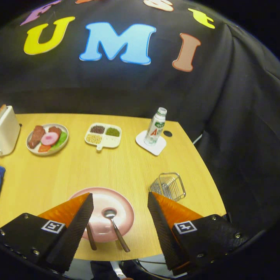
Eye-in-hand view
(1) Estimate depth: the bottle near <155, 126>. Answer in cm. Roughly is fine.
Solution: 53 cm
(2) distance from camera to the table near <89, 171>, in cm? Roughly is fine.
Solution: 41 cm
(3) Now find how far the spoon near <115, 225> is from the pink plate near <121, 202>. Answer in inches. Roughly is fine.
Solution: 3 in
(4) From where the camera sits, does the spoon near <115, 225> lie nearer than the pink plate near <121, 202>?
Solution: yep
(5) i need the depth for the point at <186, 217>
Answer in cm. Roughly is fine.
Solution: 8 cm
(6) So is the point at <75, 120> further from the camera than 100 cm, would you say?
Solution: nope
